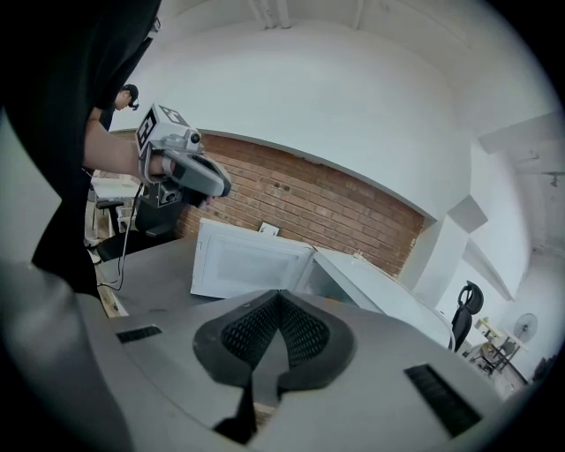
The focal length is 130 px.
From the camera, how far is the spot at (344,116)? Roughly 616 mm from the viewpoint.
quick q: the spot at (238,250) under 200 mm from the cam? No
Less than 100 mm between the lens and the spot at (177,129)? No
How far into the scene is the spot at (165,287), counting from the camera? I'd estimate 320 mm.
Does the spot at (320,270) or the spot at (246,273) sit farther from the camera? The spot at (320,270) lies farther out.
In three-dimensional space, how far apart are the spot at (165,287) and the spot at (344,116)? They're about 1157 mm apart.
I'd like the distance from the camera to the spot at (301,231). It's roughly 911 mm from the lens.
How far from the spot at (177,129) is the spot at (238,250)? Best guess: 308 mm.
